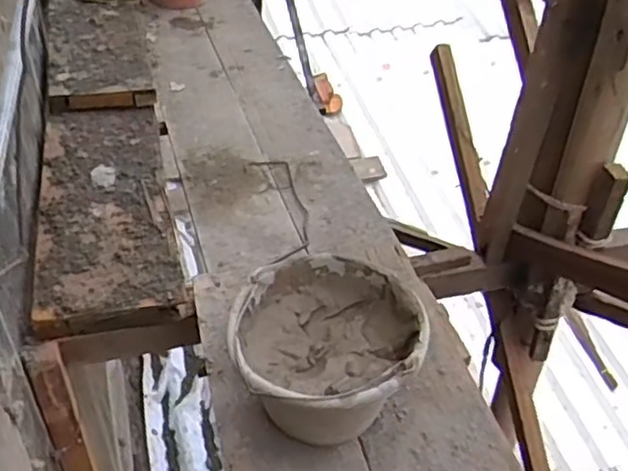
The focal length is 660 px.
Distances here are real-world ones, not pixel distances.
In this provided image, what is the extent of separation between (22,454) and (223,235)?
51.5 centimetres

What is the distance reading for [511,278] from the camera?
50.98 inches

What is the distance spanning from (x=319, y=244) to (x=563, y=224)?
0.445 m

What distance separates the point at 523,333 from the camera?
132.7 centimetres

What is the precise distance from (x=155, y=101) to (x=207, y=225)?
0.477 m

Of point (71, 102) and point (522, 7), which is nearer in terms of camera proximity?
point (522, 7)

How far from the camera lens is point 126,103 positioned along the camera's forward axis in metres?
1.601

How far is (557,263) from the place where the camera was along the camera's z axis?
1.182m

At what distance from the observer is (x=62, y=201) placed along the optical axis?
1329 millimetres

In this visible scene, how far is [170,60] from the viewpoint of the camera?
1824 millimetres

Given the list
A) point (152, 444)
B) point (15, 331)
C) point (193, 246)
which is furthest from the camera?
point (152, 444)

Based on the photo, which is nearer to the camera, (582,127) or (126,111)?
(582,127)

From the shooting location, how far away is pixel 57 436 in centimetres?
118.2

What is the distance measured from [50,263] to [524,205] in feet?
2.836

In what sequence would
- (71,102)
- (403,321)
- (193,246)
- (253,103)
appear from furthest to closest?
(253,103) → (71,102) → (193,246) → (403,321)

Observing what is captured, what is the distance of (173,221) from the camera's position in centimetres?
131.2

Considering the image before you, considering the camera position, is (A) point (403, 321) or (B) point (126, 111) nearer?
(A) point (403, 321)

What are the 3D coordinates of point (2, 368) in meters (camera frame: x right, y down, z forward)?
(-0.457, 0.195, 0.971)

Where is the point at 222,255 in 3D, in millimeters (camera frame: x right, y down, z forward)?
(-172, 37, 1249)

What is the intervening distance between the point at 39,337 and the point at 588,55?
0.978 metres

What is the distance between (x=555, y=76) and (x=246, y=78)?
3.134 feet

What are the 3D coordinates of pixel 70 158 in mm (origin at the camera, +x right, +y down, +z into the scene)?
(-528, -167, 1436)

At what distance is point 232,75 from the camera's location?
1792 mm
